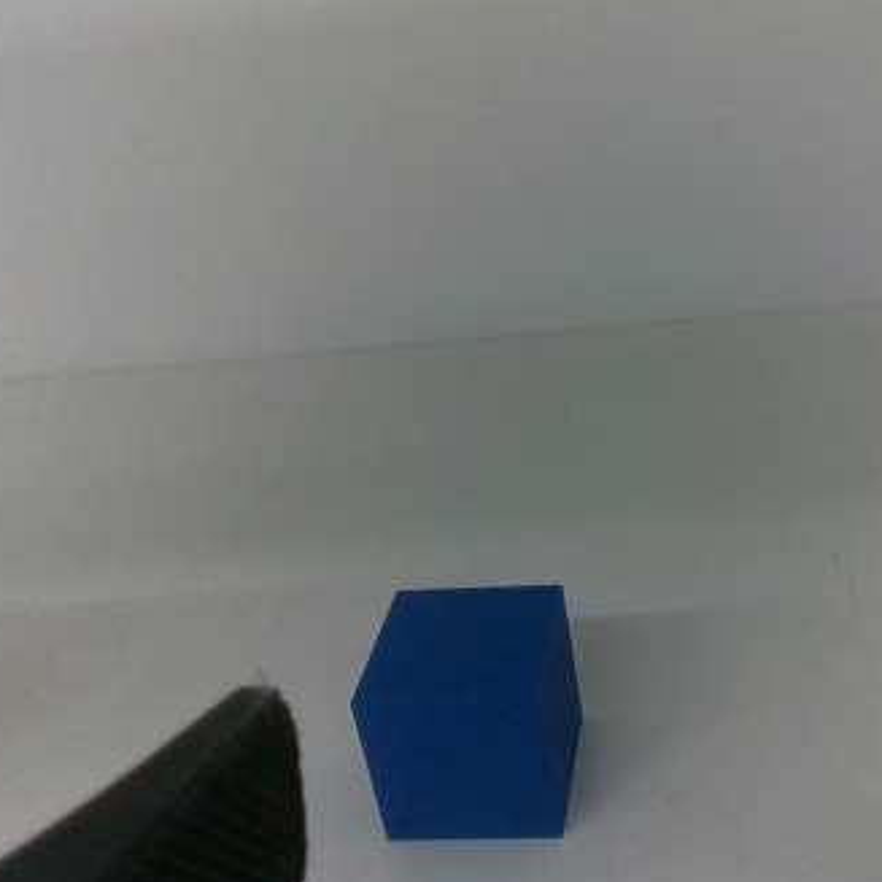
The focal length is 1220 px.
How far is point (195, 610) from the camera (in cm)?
45.0
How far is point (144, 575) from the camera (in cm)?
47.5
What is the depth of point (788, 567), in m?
0.435
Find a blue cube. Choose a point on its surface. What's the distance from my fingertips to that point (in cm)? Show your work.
Where the fingertips would meet: pixel (664, 791), depth ≈ 11.9 cm
Blue cube: pixel (465, 708), depth ≈ 30.8 cm
Ahead = object depth − fingertip depth = 30.8 − 11.9 = 18.9 cm
Right of the fingertips ≈ -3.9 cm
Down from the fingertips ≈ 3.0 cm
Total distance = √(ahead² + right² + down²) = √(18.9² + (-3.9)² + 3.0²) = 19.5 cm
